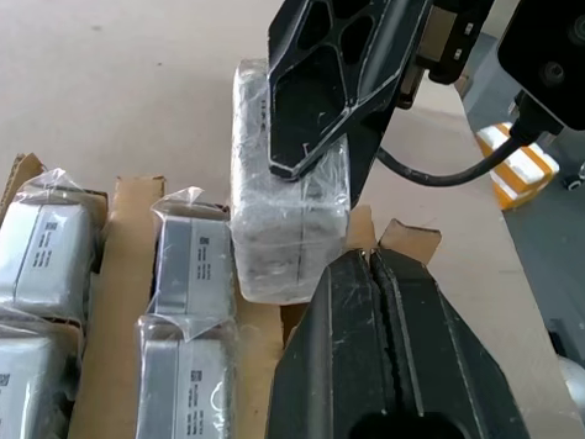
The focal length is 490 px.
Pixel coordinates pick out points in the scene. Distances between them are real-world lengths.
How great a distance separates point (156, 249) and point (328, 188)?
0.327 feet

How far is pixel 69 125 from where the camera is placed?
0.259m

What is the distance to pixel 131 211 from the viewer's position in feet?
0.638

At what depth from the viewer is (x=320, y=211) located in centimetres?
10.0

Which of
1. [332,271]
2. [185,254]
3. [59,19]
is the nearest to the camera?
[332,271]

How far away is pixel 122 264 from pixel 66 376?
45mm

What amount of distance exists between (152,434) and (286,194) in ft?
0.257

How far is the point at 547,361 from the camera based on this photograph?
22.4 cm

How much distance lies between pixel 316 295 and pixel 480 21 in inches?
3.92

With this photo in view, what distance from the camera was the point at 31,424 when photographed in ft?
0.413

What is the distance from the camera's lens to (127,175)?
0.804ft

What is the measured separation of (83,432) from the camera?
0.139 meters

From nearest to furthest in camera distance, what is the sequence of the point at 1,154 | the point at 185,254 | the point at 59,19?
the point at 185,254 → the point at 1,154 → the point at 59,19

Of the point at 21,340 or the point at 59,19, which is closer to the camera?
the point at 21,340

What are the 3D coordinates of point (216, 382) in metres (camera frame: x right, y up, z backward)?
(-0.022, -0.048, -0.142)

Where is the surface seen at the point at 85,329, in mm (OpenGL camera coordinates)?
(-66, -36, -159)

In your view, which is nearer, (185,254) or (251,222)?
(251,222)

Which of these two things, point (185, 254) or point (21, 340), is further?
point (185, 254)

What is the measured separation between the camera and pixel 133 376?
0.493ft

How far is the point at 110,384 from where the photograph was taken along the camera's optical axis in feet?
0.488

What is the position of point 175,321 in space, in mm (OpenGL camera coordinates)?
(-36, -32, -152)

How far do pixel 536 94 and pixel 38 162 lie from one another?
184mm
